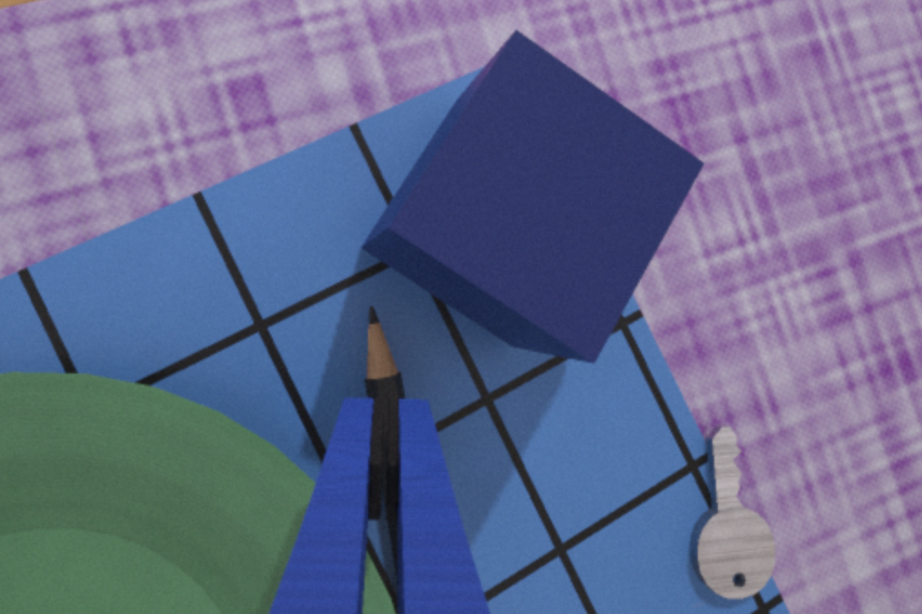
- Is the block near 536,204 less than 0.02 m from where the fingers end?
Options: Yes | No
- No
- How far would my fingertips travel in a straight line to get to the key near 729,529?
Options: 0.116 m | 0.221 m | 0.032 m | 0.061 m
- 0.116 m
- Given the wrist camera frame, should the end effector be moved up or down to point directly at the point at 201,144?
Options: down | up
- up
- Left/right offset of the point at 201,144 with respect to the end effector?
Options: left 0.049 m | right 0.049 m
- left 0.049 m
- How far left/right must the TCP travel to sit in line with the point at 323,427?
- left 0.017 m
